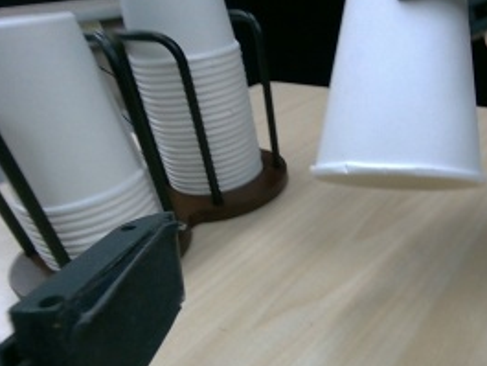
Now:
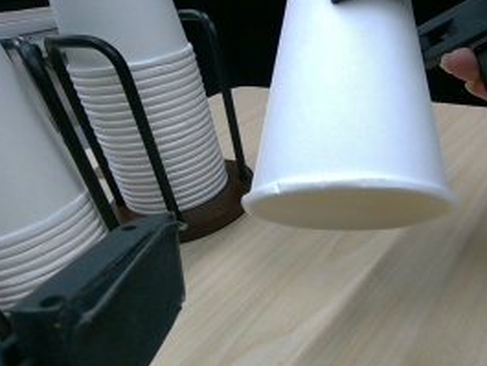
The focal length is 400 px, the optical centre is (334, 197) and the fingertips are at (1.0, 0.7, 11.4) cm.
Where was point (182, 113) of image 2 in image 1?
[228, 103]
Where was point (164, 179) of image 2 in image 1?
[209, 162]
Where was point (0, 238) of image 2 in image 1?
[77, 203]
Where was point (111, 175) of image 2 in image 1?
[159, 157]
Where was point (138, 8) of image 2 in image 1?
[196, 8]
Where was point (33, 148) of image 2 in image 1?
[107, 128]
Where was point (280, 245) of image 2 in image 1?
[310, 226]
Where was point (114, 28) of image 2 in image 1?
[174, 25]
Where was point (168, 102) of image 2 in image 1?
[216, 92]
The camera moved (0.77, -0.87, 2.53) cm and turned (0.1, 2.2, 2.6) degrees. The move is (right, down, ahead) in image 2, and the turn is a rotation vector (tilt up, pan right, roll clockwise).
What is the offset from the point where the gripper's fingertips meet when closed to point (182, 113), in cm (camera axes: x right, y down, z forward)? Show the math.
Match in image 1: (228, 103)
Lens distortion: small
Without the rotation = (228, 103) rotated by (-0.1, -2.2, -2.6) degrees = (207, 108)
Parallax in x = 207 - 182 = 25 px
Pixels from centre = 207 - 334 = -127 px
Depth = (focal length · move right - pixels from centre · move ahead) / parallax = (400 · 0.77 - (-127) · 2.53) / 25 = (308 - (-321.31)) / 25 = 629.31 / 25 = 25.2 cm
Right of the camera = (x - centre x) · depth / focal length = (182 - 334) · 25.2 / 400 = -9.6 cm
Down from the camera = (y - centre y) · depth / focal length = (113 - 197) · 25.2 / 400 = -5.3 cm
Offset = (right, down, depth) - fingertips = (-9.6, -5.3, 25.2) - (1.0, 0.7, 11.4) = (-10.6, -6.0, 13.8) cm
Is that point where the fingertips would close? no
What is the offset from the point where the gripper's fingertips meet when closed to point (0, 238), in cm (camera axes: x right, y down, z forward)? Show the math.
Match in image 1: (77, 203)
Lens distortion: small
Without the rotation = (77, 203) rotated by (-0.1, -2.2, -2.6) degrees = (55, 216)
Parallax in x = 55 - 0 = 55 px
Pixels from centre = 55 - 334 = -279 px
Depth = (focal length · move right - pixels from centre · move ahead) / parallax = (400 · 0.77 - (-279) · 2.53) / 55 = (308 - (-705.87)) / 55 = 1013.87 / 55 = 18.4 cm
Right of the camera = (x - centre x) · depth / focal length = (0 - 334) · 18.4 / 400 = -15.4 cm
Down from the camera = (y - centre y) · depth / focal length = (238 - 197) · 18.4 / 400 = 1.9 cm
Offset = (right, down, depth) - fingertips = (-15.4, 1.9, 18.4) - (1.0, 0.7, 11.4) = (-16.4, 1.2, 7.0) cm
Is that point where the fingertips would close? no
